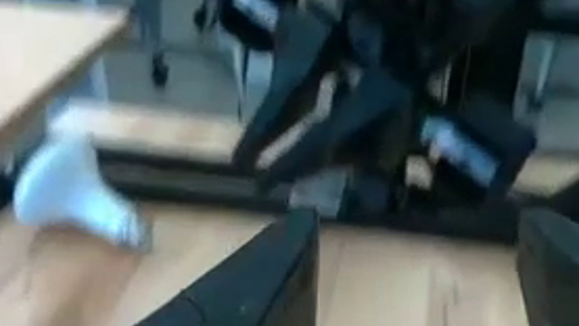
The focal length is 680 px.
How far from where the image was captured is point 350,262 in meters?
0.641

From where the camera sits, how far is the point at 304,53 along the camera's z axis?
1.078 ft

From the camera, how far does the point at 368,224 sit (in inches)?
26.93

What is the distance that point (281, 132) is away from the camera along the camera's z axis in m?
0.327

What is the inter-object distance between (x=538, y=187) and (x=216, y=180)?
34.8cm

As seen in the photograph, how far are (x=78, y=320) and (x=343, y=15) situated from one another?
0.369 m

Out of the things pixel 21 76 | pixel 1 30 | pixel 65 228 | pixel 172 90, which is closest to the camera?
pixel 65 228

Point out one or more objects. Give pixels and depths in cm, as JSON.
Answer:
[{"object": "lightbulb", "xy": [82, 191], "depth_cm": 65.1}]

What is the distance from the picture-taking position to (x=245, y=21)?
0.383 meters

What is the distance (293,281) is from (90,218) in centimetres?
60.4

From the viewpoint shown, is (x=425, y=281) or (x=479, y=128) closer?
(x=479, y=128)

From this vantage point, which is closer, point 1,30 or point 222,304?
point 222,304

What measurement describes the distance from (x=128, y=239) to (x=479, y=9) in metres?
0.426

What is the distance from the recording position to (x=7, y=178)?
713 millimetres

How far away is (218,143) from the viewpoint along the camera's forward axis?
789 mm

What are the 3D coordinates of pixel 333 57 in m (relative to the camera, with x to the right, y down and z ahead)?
(0.023, -0.054, 0.342)

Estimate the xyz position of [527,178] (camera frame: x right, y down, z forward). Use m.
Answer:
(0.268, 0.018, 0.740)

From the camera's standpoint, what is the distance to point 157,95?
2.417 meters
